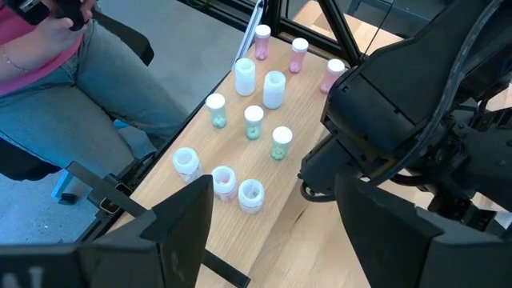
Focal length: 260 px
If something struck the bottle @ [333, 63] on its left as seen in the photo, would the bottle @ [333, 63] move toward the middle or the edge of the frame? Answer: the edge
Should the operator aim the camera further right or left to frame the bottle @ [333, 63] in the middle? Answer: right
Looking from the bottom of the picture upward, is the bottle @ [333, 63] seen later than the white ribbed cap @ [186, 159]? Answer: yes
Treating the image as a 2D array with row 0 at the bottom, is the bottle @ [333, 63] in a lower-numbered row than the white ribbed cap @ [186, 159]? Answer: no
